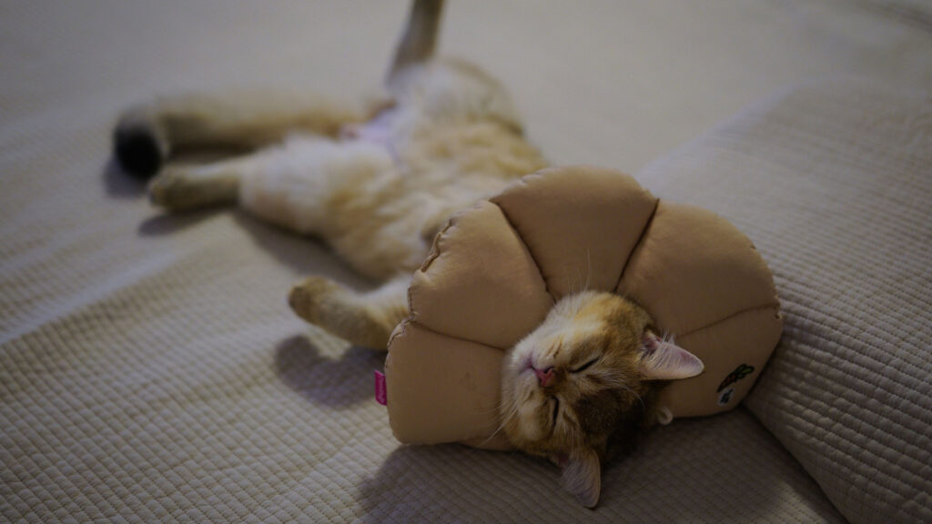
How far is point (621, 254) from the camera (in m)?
0.74
